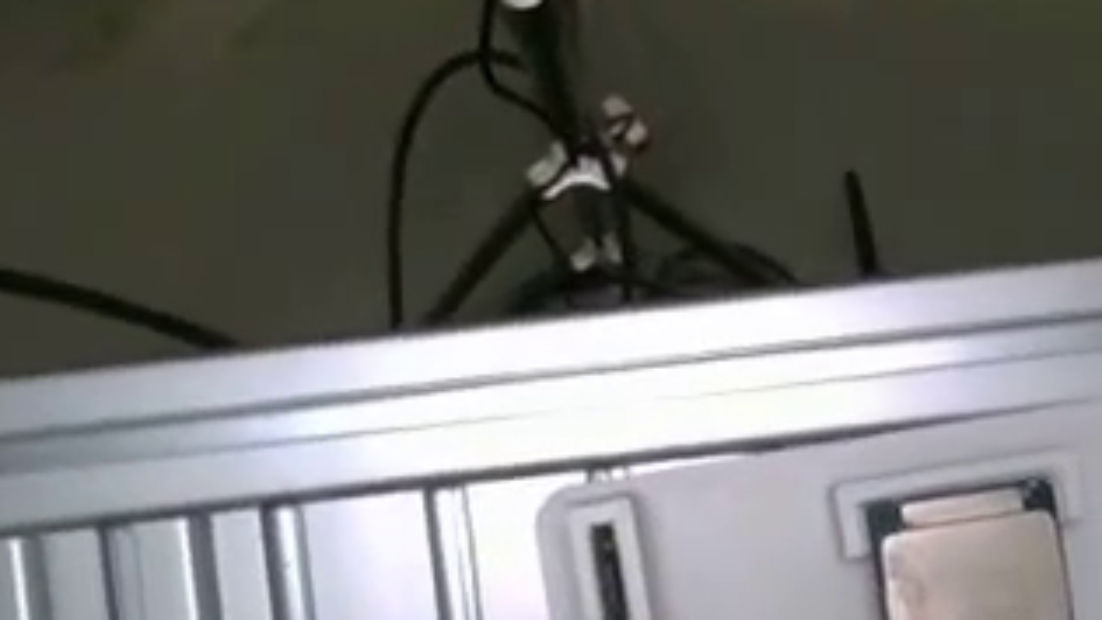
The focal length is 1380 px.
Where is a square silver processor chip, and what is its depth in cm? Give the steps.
Location: (967, 558)
Edge pixels: (886, 613), (1067, 589)
Apparent size = sqrt((1067 - 886)^2 + (613 - 589)^2) = 183 px
Actual size ≈ 4.2 cm
Depth = focal length * actual size / apparent size = 1380 * 4.2 / 183 = 31.7 cm
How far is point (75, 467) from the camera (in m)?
0.329
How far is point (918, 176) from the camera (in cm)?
120.7
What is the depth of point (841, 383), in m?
0.337
